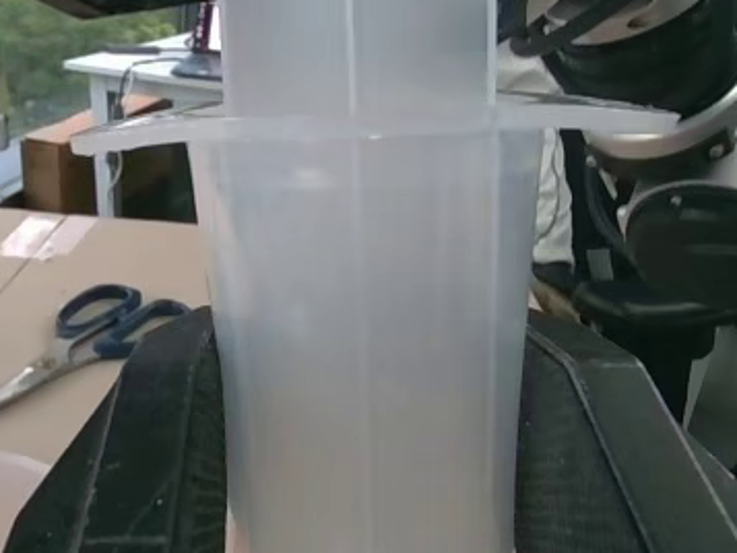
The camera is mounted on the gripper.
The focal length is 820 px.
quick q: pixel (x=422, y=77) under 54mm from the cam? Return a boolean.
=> False
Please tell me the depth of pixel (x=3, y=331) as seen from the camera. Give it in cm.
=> 47.3cm.
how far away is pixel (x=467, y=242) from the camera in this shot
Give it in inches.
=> 3.1in.
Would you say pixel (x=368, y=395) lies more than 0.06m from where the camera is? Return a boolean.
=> True
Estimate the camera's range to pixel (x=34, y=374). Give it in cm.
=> 43.2cm.
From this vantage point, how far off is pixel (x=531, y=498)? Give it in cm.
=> 8.5cm.
